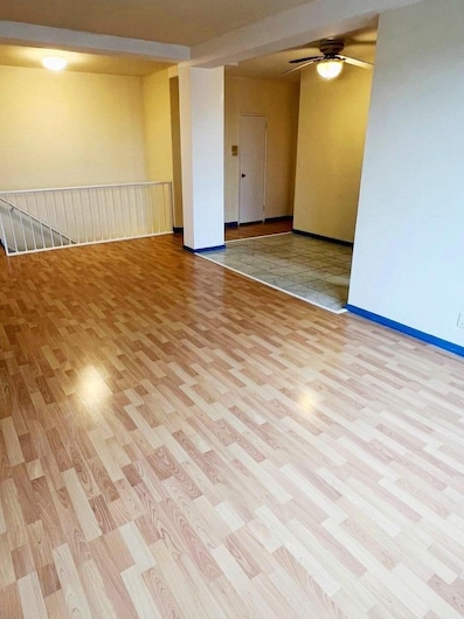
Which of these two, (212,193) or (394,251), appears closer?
(394,251)

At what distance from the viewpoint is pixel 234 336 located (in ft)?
10.6

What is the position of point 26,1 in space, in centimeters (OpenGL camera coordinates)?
(-167, 251, -288)

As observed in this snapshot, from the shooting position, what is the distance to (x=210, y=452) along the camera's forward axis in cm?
205

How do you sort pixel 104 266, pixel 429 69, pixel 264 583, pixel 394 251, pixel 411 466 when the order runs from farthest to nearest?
pixel 104 266, pixel 394 251, pixel 429 69, pixel 411 466, pixel 264 583

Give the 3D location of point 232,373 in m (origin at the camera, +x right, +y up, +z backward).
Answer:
(-0.01, -0.43, -2.74)

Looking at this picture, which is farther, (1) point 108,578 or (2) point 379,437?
(2) point 379,437

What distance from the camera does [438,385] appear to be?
2.64 meters

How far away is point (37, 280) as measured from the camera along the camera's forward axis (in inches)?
176

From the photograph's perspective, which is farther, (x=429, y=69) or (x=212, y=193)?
(x=212, y=193)

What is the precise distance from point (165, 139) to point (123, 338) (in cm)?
458

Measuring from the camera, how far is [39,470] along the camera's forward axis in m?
1.91

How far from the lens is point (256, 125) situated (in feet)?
23.2

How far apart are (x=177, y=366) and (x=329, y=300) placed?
1.90m

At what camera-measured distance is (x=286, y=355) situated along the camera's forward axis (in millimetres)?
2974

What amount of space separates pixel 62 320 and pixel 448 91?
3559 mm

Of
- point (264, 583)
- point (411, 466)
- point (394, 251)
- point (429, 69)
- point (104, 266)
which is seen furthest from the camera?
point (104, 266)

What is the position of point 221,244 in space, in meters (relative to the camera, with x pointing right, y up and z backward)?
(-0.18, 1.03, -5.81)

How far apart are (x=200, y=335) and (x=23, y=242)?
14.6ft

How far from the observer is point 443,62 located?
255 cm

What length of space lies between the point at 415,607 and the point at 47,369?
2433mm

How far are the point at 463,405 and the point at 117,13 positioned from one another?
413 cm

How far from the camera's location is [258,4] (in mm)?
3085
